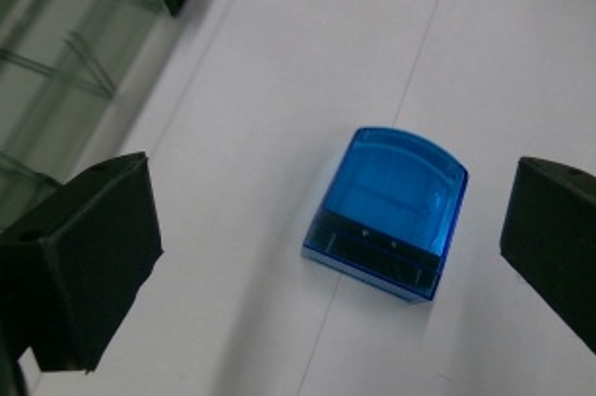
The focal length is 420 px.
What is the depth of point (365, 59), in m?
0.195
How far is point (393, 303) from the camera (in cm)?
16.8
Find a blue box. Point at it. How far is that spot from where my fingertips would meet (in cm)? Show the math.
Where the fingertips would meet: pixel (321, 199), depth ≈ 10.8 cm
Blue box: pixel (391, 216), depth ≈ 15.8 cm
Forward = object depth − fingertip depth = 15.8 − 10.8 = 5.0 cm
Right of the fingertips ≈ 2.8 cm
Down from the fingertips ≈ 0.4 cm
Straight-line distance = √(forward² + right² + down²) = √(5.0² + 2.8² + 0.4²) = 5.7 cm
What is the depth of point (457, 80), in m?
0.195
